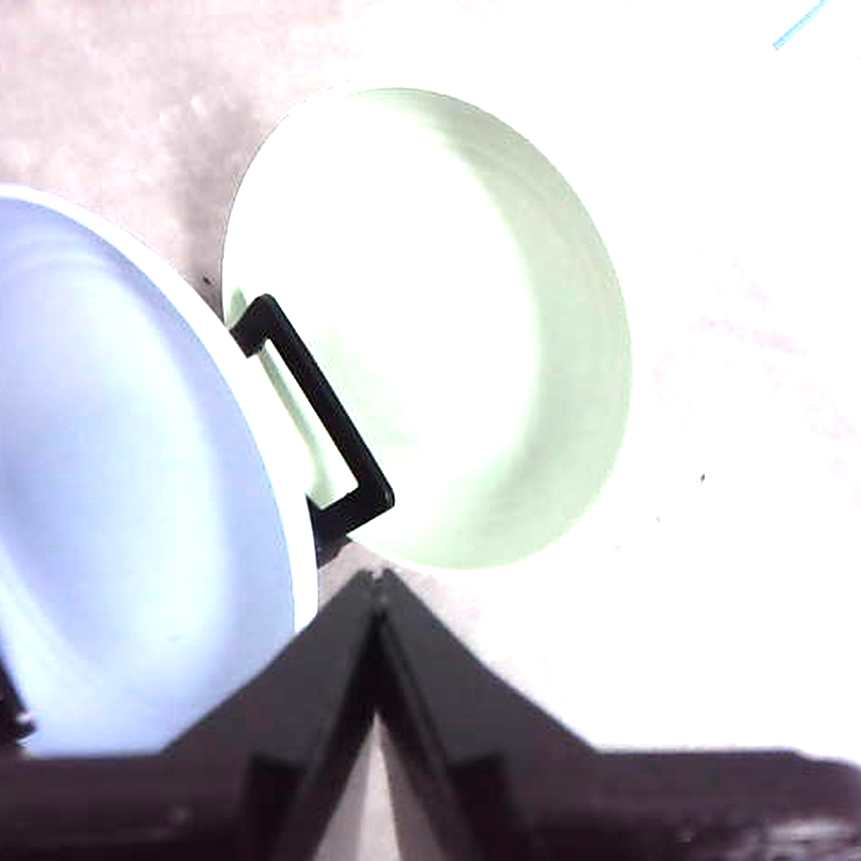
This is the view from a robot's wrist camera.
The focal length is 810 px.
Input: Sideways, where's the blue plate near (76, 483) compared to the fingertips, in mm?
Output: Left 102mm
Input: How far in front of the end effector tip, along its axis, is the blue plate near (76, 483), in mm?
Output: 149mm
